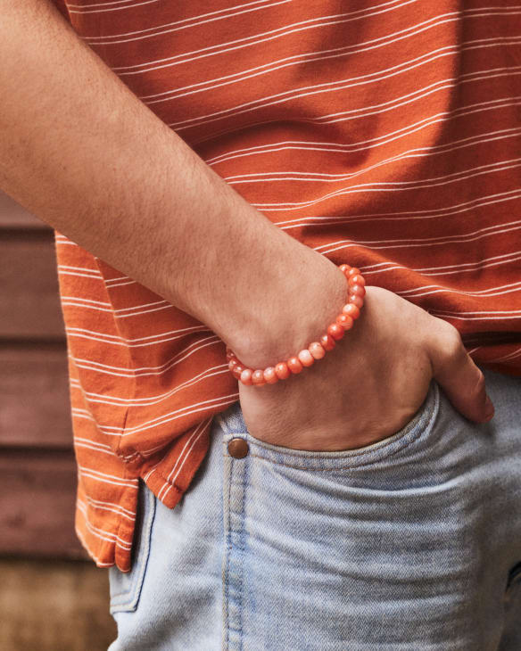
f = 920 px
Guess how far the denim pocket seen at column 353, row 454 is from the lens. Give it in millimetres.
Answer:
446
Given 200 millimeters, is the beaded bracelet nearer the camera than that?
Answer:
no
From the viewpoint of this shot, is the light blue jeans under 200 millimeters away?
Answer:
no
